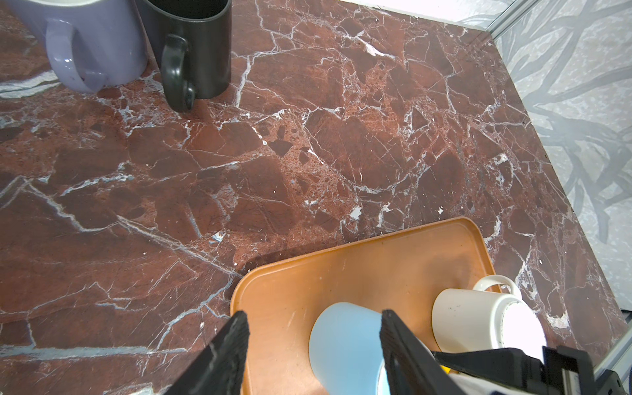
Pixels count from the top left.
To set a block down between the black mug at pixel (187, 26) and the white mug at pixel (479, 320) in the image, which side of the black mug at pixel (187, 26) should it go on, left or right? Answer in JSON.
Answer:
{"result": "right"}
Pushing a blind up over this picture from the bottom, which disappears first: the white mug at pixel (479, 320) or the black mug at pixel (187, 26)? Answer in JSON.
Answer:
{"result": "the white mug"}
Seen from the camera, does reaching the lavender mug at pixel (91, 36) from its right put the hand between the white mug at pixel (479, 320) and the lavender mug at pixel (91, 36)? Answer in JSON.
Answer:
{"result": "yes"}
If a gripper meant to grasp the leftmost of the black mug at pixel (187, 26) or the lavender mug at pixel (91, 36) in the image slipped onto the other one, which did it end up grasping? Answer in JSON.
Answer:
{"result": "the black mug"}
